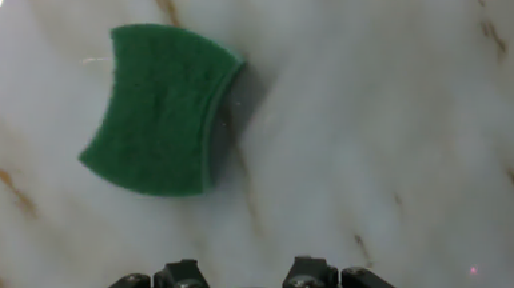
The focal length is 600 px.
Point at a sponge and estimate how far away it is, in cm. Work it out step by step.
Location: (143, 154)
Edges: (139, 191), (182, 30)
Apparent size = √((182 − 139)² + (191 − 30)²) = 167 px
Physical size ≈ 9.8 cm
Distance from the camera = focal length × physical size ÷ apparent size = 600 × 9.8 ÷ 167 = 35.2 cm
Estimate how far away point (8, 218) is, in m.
0.403
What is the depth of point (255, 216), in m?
0.375
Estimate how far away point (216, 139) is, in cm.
37.8
